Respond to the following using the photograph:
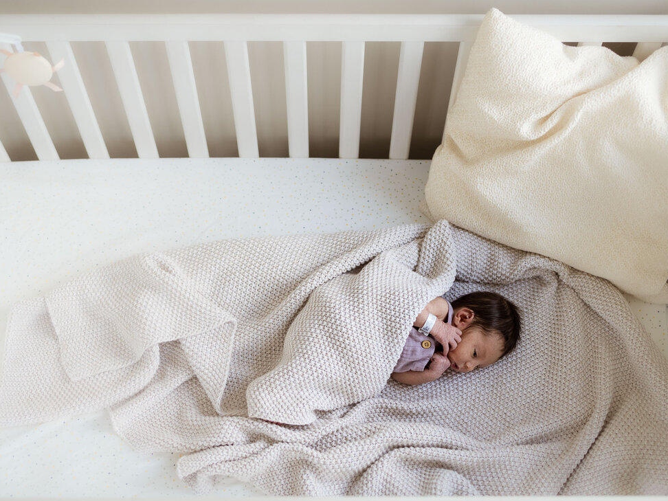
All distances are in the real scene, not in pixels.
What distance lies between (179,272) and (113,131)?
51 centimetres

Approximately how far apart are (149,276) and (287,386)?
34 centimetres

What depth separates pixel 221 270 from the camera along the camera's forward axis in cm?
122

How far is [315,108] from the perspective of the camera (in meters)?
1.48

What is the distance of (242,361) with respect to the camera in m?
1.19

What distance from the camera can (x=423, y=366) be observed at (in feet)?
3.87

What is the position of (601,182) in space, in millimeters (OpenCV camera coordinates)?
(469, -119, 1164)

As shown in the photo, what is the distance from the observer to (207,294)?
121 centimetres

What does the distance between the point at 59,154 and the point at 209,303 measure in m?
0.68

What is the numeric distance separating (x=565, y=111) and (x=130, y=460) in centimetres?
95

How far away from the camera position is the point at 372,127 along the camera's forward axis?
5.06 ft

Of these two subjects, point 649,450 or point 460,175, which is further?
point 460,175

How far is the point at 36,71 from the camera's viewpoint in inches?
36.3

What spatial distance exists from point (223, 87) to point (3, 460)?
847mm

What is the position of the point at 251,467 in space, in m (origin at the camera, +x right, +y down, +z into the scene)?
(-0.13, 0.34, 1.03)

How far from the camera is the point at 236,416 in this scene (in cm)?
112

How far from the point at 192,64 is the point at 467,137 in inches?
23.6

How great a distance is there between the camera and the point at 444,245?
1238 millimetres

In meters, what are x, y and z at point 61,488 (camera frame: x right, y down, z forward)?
(-0.44, 0.38, 1.04)

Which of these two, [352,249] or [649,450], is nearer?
[649,450]
